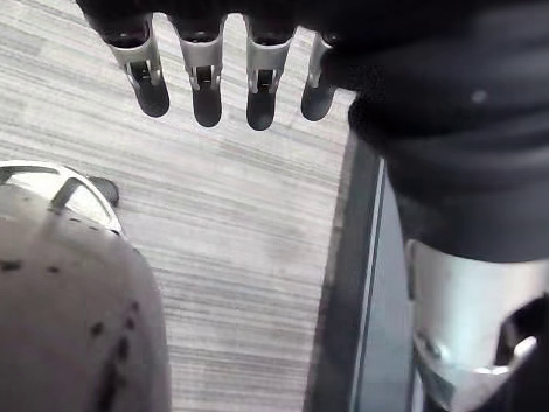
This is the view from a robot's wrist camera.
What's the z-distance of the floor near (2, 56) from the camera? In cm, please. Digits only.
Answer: 50.1
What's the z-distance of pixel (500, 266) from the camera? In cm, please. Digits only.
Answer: 7.7
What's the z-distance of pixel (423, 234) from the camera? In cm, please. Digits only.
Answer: 8.4
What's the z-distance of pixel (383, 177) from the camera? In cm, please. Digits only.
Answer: 62.2
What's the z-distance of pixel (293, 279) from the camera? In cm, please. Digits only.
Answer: 66.9
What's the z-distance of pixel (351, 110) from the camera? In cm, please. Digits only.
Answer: 8.3
